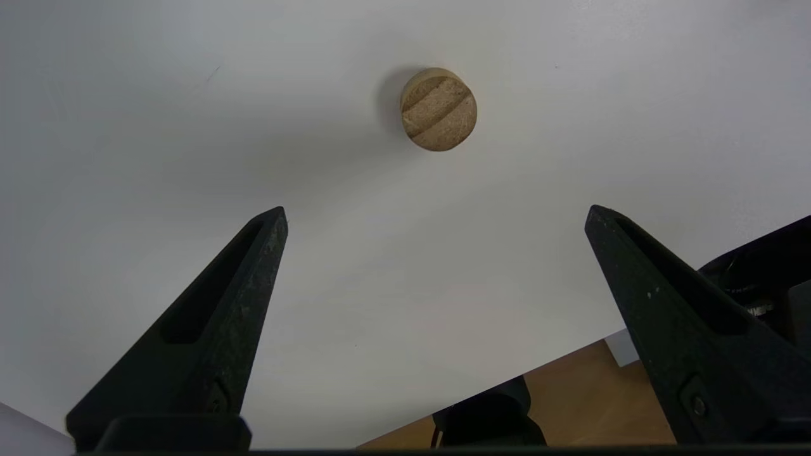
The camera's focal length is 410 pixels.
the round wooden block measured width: 0.033 m
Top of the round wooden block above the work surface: 0.021 m
